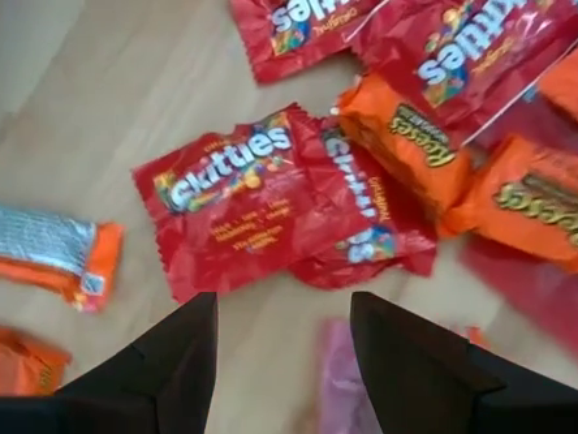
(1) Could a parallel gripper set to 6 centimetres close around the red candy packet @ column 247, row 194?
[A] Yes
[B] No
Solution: [B] No
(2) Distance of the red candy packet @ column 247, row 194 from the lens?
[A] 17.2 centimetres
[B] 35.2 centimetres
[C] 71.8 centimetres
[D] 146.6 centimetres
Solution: [A] 17.2 centimetres
